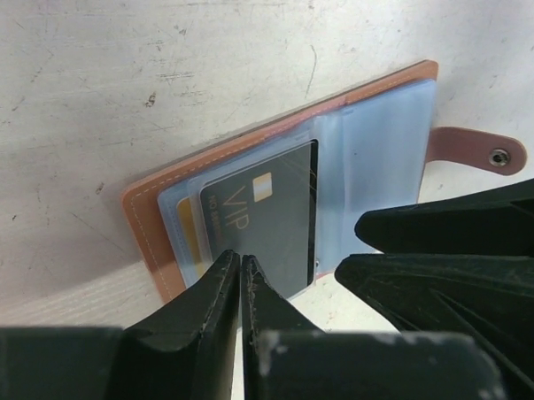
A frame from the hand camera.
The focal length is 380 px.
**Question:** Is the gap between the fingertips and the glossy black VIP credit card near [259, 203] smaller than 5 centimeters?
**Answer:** yes

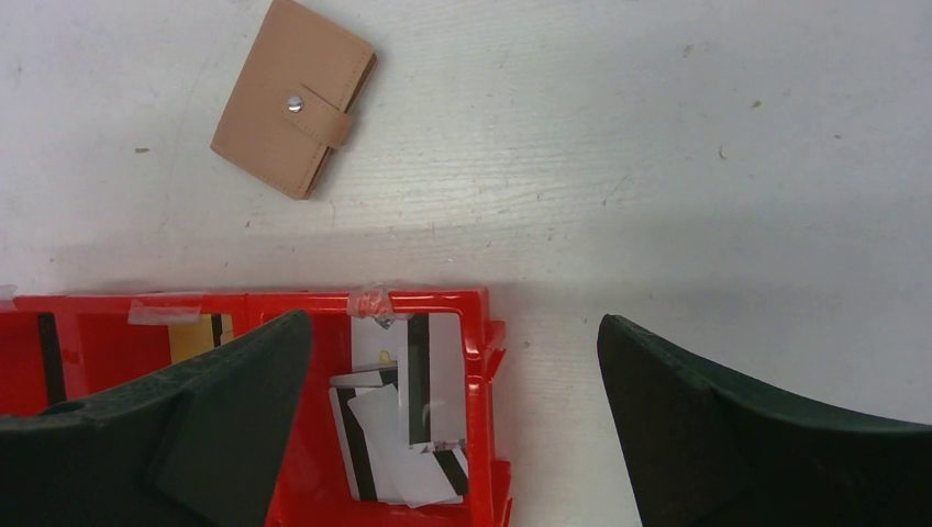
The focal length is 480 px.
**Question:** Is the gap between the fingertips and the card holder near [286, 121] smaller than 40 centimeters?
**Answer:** yes

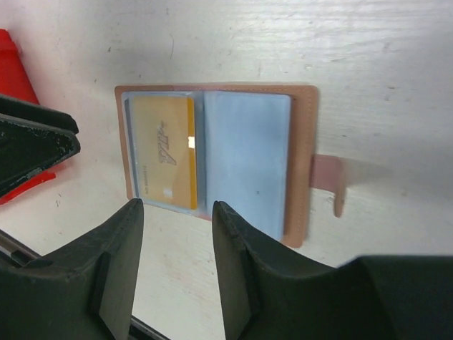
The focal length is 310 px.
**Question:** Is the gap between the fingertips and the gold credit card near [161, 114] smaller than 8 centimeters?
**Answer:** no

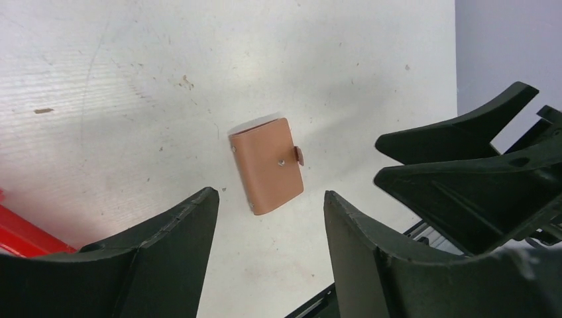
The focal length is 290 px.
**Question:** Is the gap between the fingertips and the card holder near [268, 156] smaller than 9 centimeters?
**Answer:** no

